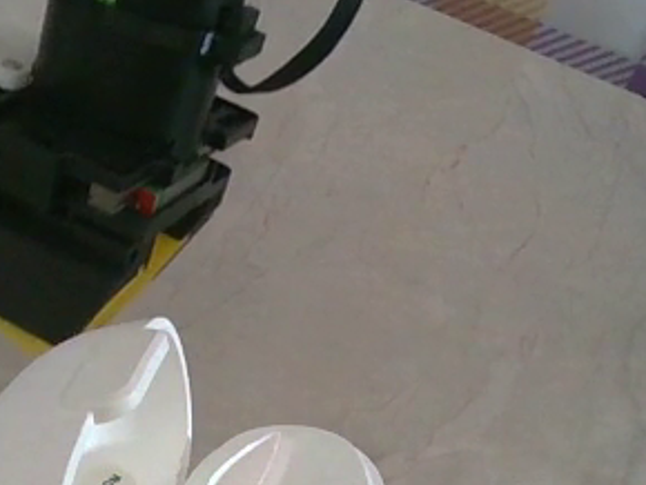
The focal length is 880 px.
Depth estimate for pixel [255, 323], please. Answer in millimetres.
~413 mm
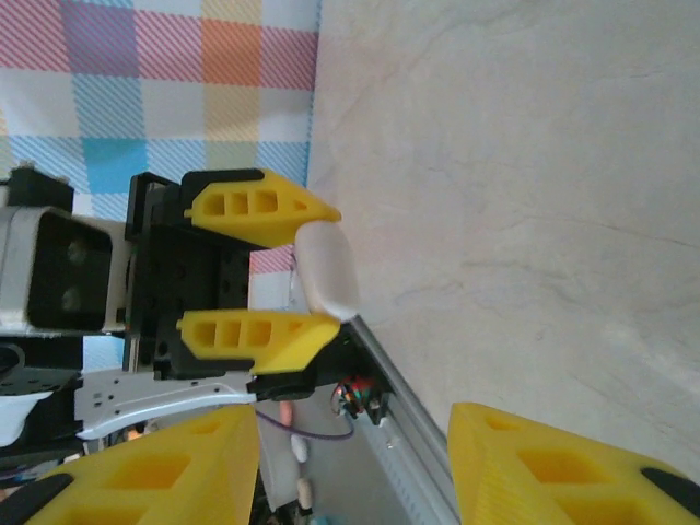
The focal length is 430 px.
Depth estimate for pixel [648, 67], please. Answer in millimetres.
~219 mm
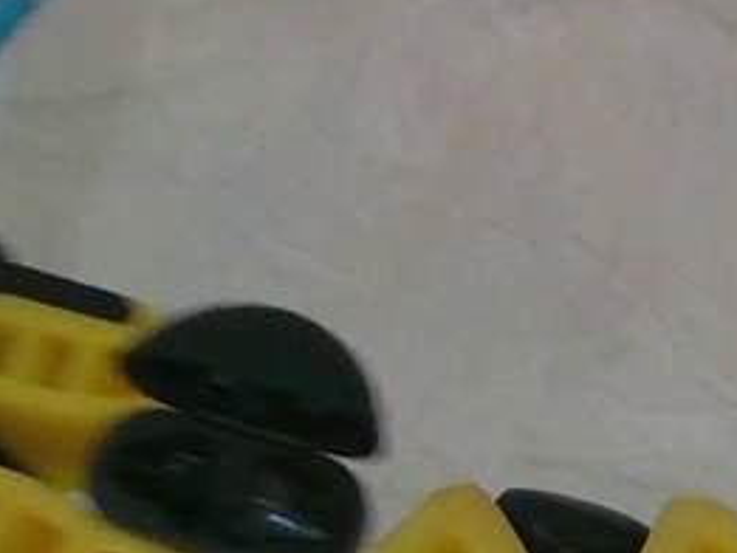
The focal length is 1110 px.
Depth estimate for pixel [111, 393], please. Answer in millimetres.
~213 mm
